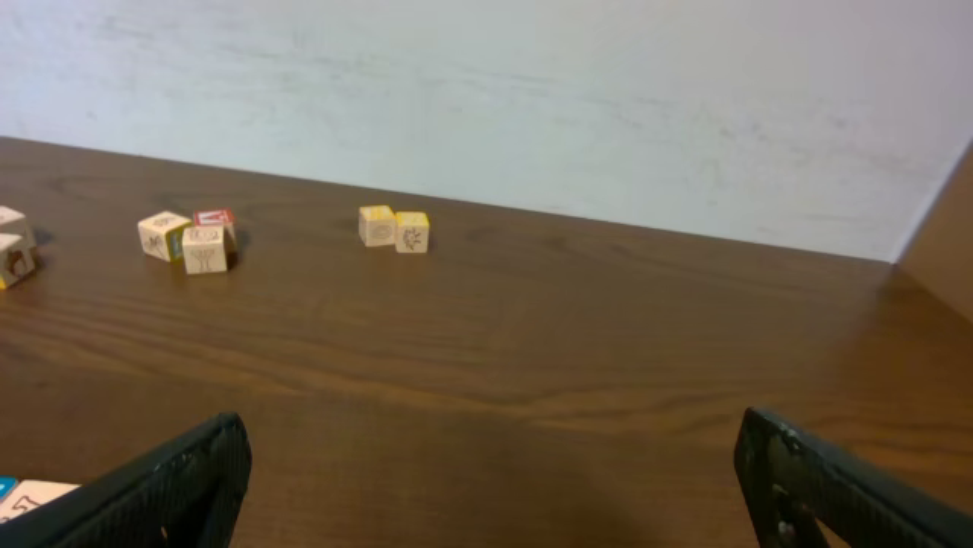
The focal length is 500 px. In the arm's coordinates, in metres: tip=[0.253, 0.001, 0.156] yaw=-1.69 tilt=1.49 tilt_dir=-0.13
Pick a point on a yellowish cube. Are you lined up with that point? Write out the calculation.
Yellowish cube: at (411, 219)
Going straight down, the gripper lands: below the image
Error right in the image ≈ -0.057 m
Error up in the image ≈ 0.368 m
Image right, in the arm's axes = (cos(yaw), sin(yaw)) = (cos(-1.69), sin(-1.69)) = (-0.119, -0.993)
Image up, in the arm's axes = (-sin(yaw), cos(yaw)) = (0.993, -0.119)
Move = error right * image right + error up * image up = -0.057 * (-0.119, -0.993) + 0.368 * (0.993, -0.119) = (0.372, 0.013) m
New position = tip + move = (0.253, 0.001) + (0.372, 0.013) = (0.625, 0.014) m
Length of the move = sqrt(0.372^2 + 0.013^2) = 0.372 m
Lined up (within 0.02 m)? 0.372 >= 0.02, so no
